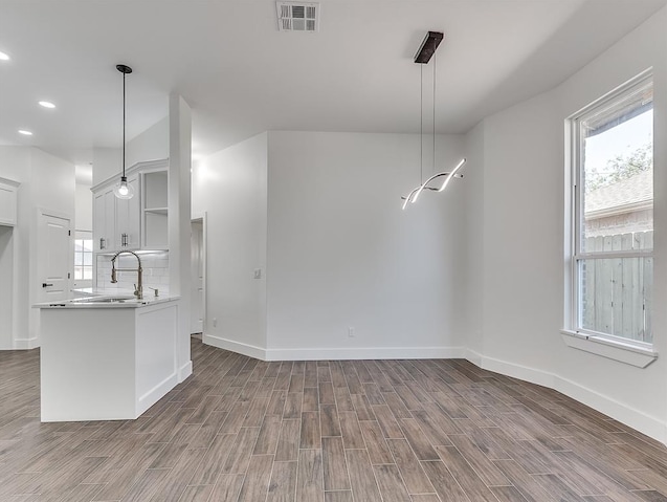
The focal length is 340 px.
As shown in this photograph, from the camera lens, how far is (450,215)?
15.6 feet

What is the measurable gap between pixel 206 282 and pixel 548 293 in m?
4.68

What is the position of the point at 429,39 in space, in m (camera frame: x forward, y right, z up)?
(2.69, 0.76, 1.68)

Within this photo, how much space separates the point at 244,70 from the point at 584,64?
10.3ft

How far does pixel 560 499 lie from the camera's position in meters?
1.88

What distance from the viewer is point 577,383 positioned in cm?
323

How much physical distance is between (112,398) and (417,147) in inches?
176

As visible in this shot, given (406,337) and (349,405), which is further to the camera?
(406,337)

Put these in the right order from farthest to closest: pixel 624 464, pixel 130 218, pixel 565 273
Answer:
pixel 130 218
pixel 565 273
pixel 624 464

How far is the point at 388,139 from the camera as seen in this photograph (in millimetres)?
4743

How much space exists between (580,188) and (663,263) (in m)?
1.14

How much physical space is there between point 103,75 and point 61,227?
383 centimetres

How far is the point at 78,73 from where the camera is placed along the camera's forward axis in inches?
128

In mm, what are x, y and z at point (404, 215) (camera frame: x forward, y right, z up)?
(4705, 986, 493)

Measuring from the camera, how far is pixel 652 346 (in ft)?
8.37

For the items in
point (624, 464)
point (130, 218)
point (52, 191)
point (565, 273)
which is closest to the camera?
point (624, 464)

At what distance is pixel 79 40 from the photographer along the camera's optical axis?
2.75 m

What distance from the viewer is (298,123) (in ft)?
14.5

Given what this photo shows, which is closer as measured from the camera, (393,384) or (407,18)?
(407,18)

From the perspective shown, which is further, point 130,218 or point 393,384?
point 130,218

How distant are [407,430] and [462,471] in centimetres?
57

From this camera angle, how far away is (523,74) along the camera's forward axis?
329 centimetres

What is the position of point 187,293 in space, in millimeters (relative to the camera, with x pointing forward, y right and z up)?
(3909, -1677, -495)
